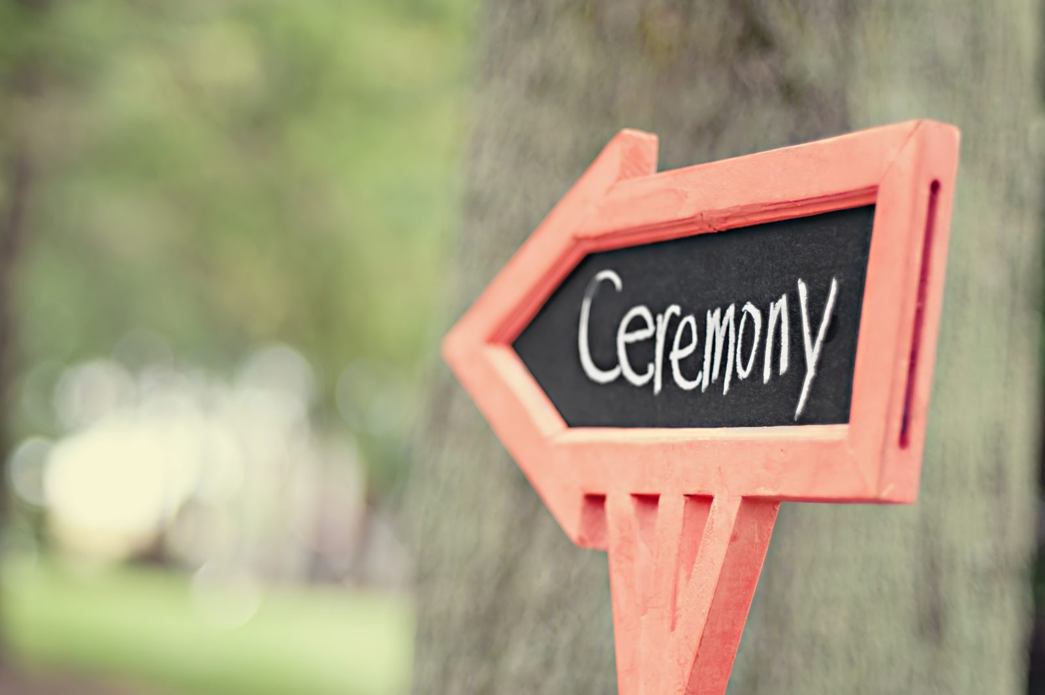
How far is the black chalkboard panel @ (715, 322) from me, looking through this camera, in cm? A rough figure will do. Digits only.
93
